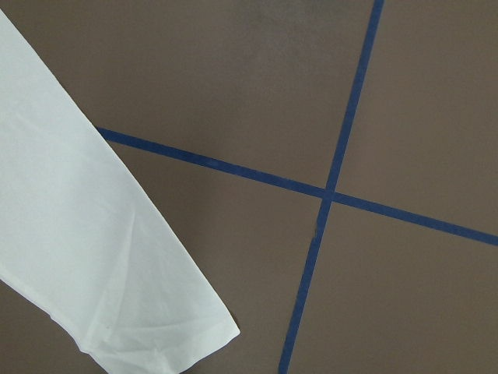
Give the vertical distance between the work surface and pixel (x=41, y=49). It's 0.0 inches up.
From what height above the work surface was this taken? It's 14.0 inches up.
